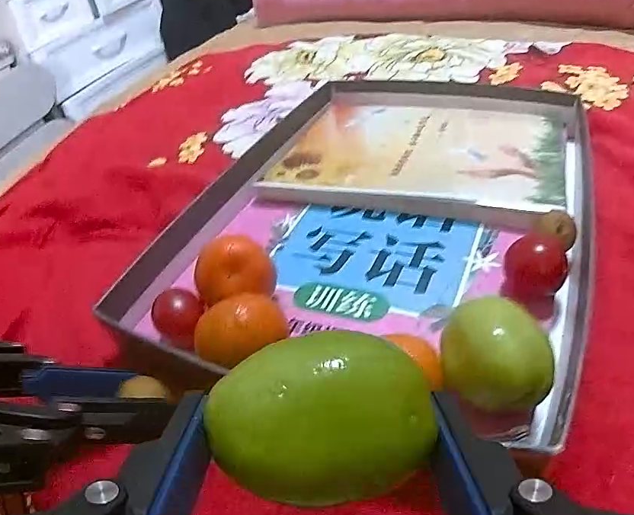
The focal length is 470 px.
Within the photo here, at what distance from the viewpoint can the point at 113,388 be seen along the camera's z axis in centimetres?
16.7

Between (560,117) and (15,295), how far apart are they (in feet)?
1.472

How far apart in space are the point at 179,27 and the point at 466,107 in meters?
1.502

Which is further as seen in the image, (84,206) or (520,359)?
(84,206)

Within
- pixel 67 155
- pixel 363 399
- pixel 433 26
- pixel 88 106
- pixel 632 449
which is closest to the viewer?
pixel 363 399

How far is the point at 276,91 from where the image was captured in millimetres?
473

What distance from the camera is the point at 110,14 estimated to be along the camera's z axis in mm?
1310

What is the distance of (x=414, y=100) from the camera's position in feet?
1.250

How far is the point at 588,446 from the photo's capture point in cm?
14.6

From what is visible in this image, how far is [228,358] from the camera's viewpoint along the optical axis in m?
0.188

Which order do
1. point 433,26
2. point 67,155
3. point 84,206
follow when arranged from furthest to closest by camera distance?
1. point 433,26
2. point 67,155
3. point 84,206

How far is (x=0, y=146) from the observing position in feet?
3.463

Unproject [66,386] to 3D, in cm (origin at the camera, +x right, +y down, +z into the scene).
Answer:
(-9.2, 4.7, 15.0)

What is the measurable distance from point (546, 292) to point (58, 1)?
155.4 cm

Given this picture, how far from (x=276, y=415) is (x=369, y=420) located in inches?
0.79

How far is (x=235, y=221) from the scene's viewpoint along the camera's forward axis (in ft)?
1.037

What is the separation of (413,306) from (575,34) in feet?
1.817

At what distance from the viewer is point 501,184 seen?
266 mm

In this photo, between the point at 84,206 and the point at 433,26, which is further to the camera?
the point at 433,26

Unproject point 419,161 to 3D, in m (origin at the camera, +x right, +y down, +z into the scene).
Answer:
(0.070, -0.066, 0.310)

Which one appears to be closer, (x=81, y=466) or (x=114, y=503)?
(x=114, y=503)

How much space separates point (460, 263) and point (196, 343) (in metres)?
0.140

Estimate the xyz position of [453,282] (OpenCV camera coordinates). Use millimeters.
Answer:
(69, 12, 230)
